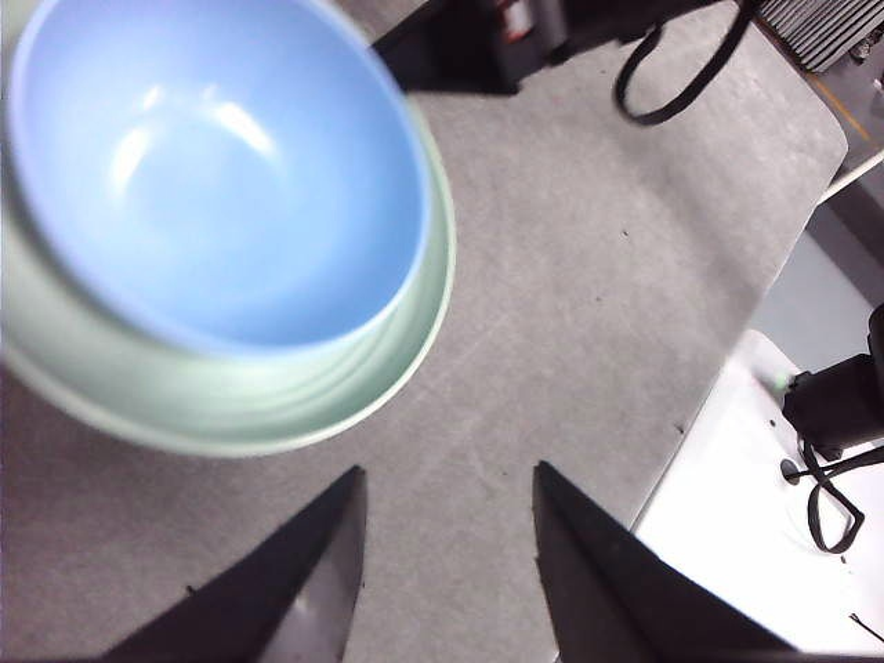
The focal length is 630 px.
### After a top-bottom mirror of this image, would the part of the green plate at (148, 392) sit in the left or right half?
left

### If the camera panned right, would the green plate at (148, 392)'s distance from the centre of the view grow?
yes

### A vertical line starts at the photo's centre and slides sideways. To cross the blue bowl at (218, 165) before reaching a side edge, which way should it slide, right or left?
left

